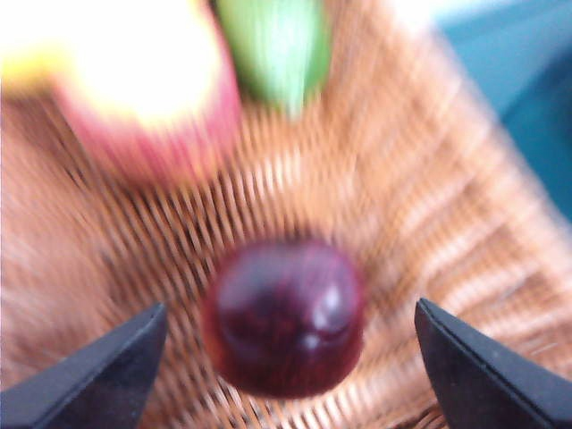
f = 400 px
> how far do I still have to push forward to be even with the glossy dark maroon plum
0.6 cm
> lateral/vertical alignment correction for the wicker basket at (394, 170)
(1) left by 4.7 cm and up by 2.4 cm
(2) right by 4.7 cm and up by 2.4 cm
(3) left by 4.7 cm and down by 2.4 cm
(4) right by 4.7 cm and down by 2.4 cm
2
> sideways offset the glossy dark maroon plum vs gripper
left by 0.4 cm
> Approach-axis distance from fingertips to the wicker basket, please.
(1) 2.1 cm
(2) 8.1 cm
(3) 4.2 cm
(4) 1.1 cm
2
